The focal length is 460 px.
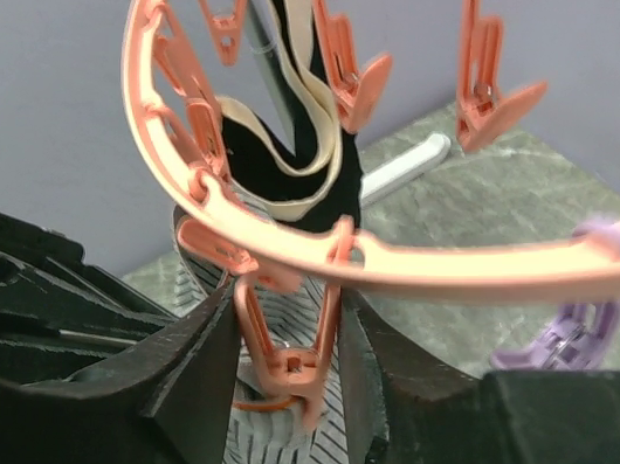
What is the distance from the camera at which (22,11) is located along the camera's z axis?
0.429 m

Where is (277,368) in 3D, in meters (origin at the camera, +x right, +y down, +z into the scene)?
(-0.010, 0.042, 0.141)

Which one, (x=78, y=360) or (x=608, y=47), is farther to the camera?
(x=608, y=47)

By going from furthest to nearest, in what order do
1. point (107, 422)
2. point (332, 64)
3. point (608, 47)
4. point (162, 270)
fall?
1. point (162, 270)
2. point (608, 47)
3. point (332, 64)
4. point (107, 422)

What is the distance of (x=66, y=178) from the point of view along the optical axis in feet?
1.805

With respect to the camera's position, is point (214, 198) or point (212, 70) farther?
point (212, 70)

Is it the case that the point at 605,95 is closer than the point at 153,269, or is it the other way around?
the point at 605,95

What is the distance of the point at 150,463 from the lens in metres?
0.065

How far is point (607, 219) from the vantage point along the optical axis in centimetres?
50.2

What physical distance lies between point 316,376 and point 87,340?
73 mm

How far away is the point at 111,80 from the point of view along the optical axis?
19.66 inches

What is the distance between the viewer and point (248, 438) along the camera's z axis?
0.546ft

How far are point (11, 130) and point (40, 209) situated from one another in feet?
0.360

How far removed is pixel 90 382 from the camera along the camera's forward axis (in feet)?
0.224

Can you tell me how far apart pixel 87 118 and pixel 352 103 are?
41.3 centimetres

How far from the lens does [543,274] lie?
98mm

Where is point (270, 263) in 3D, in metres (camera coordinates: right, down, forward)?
(-0.011, 0.009, 0.134)

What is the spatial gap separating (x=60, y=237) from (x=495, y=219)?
478 millimetres

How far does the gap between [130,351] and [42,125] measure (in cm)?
50.6

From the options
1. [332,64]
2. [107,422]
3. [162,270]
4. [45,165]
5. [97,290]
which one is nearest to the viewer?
[107,422]

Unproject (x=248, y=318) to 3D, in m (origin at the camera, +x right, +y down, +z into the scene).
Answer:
(-0.018, 0.025, 0.133)

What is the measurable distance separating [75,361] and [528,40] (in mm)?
598

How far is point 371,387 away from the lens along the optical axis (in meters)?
0.071
